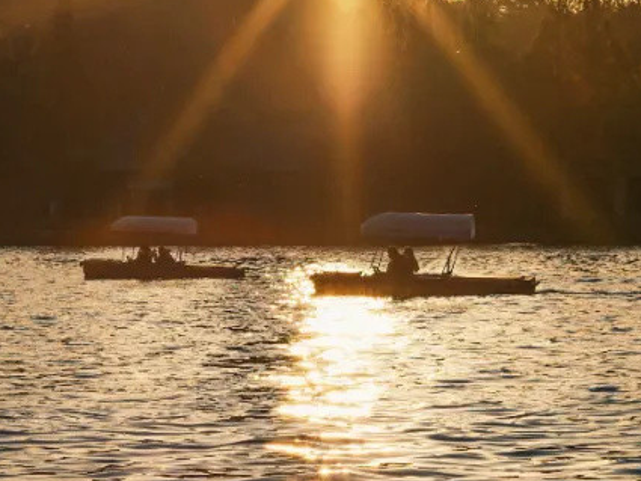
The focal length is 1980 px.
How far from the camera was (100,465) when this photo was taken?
20.7 metres

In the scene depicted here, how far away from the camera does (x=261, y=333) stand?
45036 millimetres

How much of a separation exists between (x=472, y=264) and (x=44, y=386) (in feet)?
154

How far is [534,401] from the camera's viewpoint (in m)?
27.9

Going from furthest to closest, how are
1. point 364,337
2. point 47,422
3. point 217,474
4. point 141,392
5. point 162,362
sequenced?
point 364,337
point 162,362
point 141,392
point 47,422
point 217,474

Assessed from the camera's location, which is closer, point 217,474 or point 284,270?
point 217,474

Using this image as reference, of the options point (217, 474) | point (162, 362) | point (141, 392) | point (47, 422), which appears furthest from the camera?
point (162, 362)

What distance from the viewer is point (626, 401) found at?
28.0 meters

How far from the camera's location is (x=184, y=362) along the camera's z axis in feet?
119

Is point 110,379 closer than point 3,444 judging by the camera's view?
No

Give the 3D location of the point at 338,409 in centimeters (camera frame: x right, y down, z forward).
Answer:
(25, 234, 2760)

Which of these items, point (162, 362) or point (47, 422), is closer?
point (47, 422)

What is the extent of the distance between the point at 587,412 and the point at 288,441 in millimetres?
5045

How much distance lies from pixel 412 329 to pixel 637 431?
2238 centimetres

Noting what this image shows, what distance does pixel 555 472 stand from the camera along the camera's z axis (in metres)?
20.0

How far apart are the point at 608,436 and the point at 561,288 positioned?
38.5 meters

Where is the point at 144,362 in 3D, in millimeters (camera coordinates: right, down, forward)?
(-3206, 2222, 35947)

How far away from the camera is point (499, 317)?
4943cm

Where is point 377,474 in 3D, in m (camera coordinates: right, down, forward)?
(0.58, 2.36, 20.15)

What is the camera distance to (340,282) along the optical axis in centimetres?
5793

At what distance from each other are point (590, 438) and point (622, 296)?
114 ft

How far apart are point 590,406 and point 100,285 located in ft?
131

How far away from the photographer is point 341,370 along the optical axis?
115 feet
